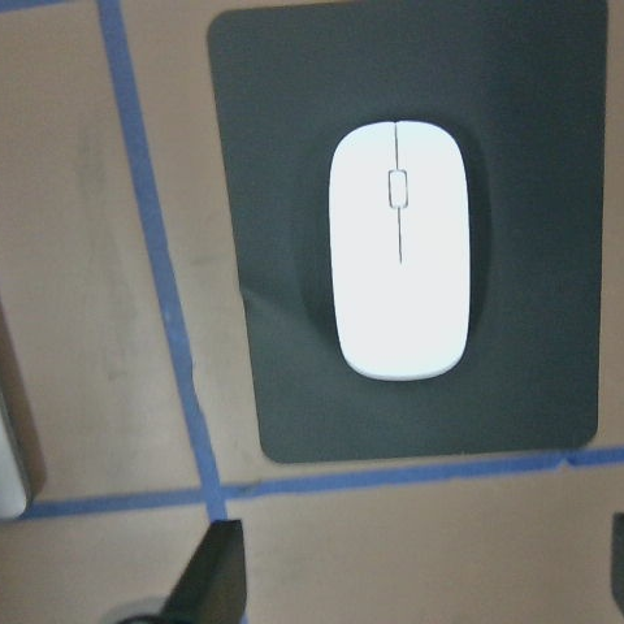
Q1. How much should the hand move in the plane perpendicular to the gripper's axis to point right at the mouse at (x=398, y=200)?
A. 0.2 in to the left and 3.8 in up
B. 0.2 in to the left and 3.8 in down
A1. A

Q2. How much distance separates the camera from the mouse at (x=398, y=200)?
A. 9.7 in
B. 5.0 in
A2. A

